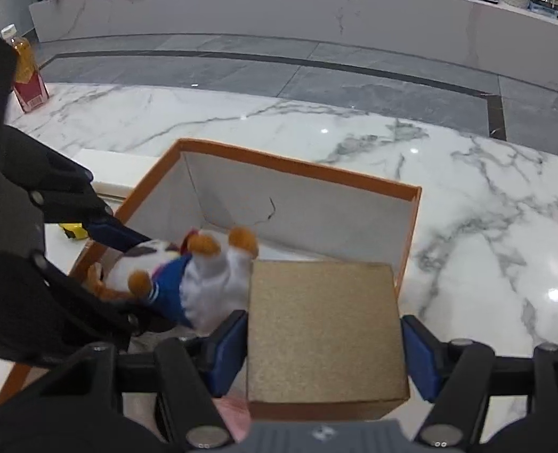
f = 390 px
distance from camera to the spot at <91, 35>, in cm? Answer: 211.6cm
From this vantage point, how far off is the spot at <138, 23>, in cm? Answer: 194.7cm
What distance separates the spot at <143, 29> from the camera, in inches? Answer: 77.5in
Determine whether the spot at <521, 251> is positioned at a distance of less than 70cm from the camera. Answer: yes
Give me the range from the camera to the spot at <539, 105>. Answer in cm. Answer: 128.9cm
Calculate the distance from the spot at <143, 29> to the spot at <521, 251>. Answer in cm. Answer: 221.2cm
